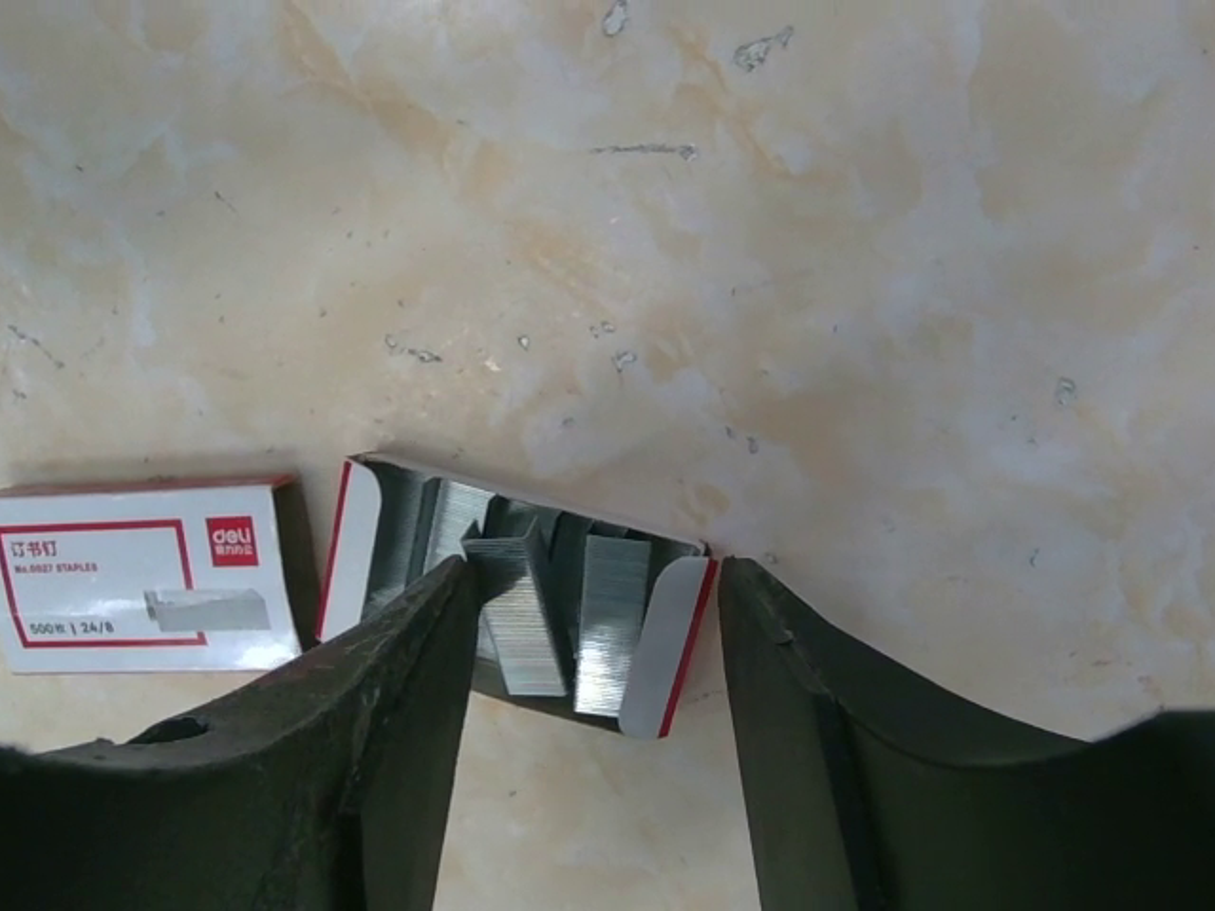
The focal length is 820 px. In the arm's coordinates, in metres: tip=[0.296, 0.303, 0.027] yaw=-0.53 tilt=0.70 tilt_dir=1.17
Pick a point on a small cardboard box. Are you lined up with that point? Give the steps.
Small cardboard box: pixel (150, 577)
Going straight down, the gripper lands at: (603, 569)
Gap right in the picture ≈ -0.090 m
Gap up in the picture ≈ -0.005 m
Picture right, in the arm's axes = (cos(yaw), sin(yaw)) = (cos(-0.53), sin(-0.53)) = (0.863, -0.506)
Picture up, in the arm's axes = (-sin(yaw), cos(yaw)) = (0.506, 0.863)
Move = gap right · picture right + gap up · picture up = -0.090 · (0.863, -0.506) + (-0.005) · (0.506, 0.863) = (-0.080, 0.041) m
New position = tip + move = (0.296, 0.303) + (-0.080, 0.041) = (0.216, 0.344) m
Length of the move = √((-0.080)² + 0.041²) = 0.090 m
Lined up (within 0.02 m)? 0.090 ≥ 0.02, so no
